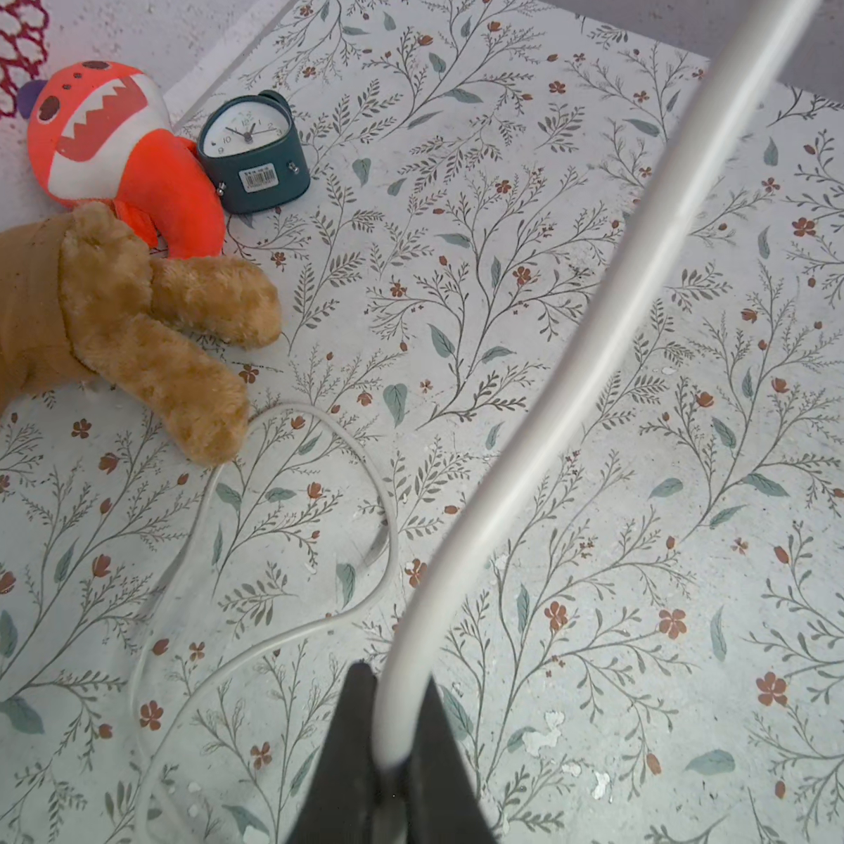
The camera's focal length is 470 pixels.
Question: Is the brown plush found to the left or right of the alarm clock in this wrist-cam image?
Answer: Left

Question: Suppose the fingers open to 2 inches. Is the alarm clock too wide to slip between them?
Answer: Yes

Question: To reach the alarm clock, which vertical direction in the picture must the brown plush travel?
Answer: Up

